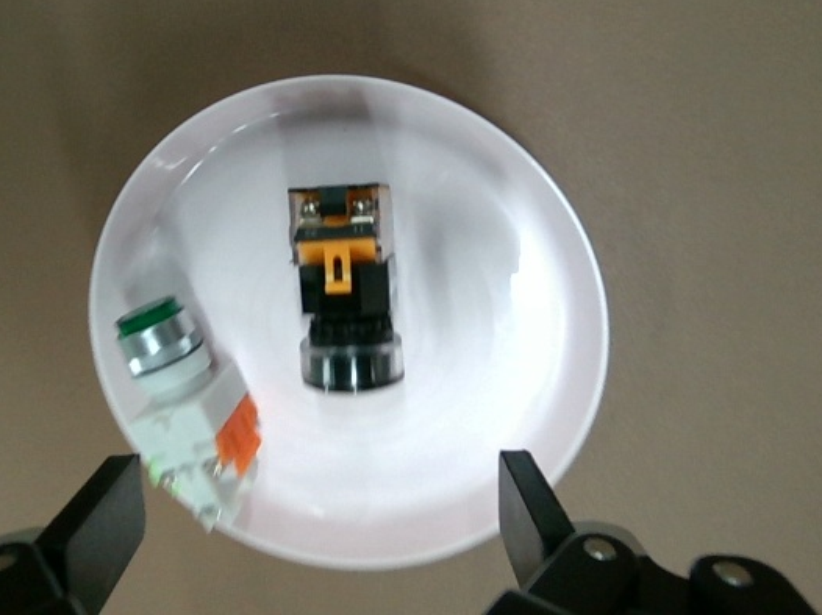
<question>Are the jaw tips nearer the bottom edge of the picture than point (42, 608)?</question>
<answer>No.</answer>
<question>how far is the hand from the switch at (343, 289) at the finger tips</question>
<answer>About 4.9cm straight-line.</answer>
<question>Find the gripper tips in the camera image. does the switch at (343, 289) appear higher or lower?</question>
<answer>In the camera image, the switch at (343, 289) appears higher than the gripper tips.</answer>
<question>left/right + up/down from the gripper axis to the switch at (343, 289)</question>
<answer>Shift 0.6cm to the right and 4.4cm up.</answer>
